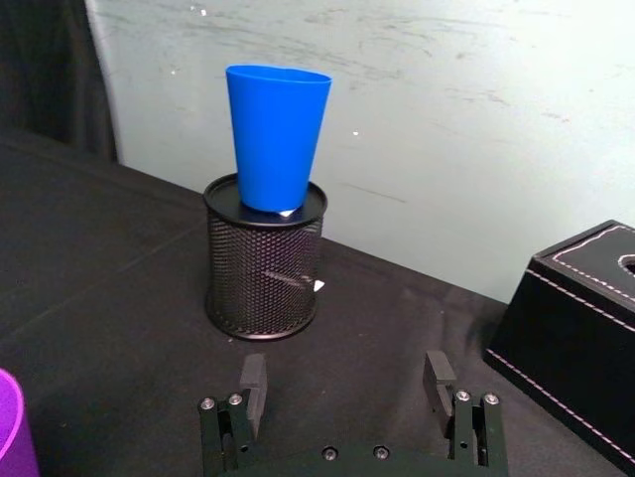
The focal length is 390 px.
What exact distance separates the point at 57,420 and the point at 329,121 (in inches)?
21.29

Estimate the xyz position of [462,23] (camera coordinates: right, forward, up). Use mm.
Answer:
(186, 492, 274)

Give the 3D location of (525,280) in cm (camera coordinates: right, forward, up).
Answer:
(13.5, 25.1, -2.7)

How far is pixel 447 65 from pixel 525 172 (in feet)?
0.59

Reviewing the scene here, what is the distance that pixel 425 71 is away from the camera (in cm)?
53.7

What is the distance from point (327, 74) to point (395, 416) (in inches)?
20.43

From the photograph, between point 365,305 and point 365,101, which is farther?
point 365,101

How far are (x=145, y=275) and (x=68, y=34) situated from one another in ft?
2.32

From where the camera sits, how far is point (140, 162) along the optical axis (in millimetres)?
911

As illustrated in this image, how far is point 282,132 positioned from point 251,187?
0.142 feet

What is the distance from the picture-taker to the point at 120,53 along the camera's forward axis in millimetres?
803

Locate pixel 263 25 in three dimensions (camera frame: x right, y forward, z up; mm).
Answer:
(-86, 627, 345)

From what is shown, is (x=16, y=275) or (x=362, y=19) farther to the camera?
(x=362, y=19)

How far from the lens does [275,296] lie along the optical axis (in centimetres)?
26.5

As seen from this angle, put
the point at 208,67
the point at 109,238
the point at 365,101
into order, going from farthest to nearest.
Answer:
the point at 208,67 → the point at 365,101 → the point at 109,238

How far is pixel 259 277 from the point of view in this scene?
254mm

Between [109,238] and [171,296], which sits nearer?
[171,296]

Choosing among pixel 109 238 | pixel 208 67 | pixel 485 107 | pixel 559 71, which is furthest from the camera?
pixel 208 67

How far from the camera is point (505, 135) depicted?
20.53 inches

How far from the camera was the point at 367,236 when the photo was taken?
2.283 ft

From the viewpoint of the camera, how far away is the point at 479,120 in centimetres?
53.0

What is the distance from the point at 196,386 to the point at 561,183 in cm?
50.9

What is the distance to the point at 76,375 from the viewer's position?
0.24 metres
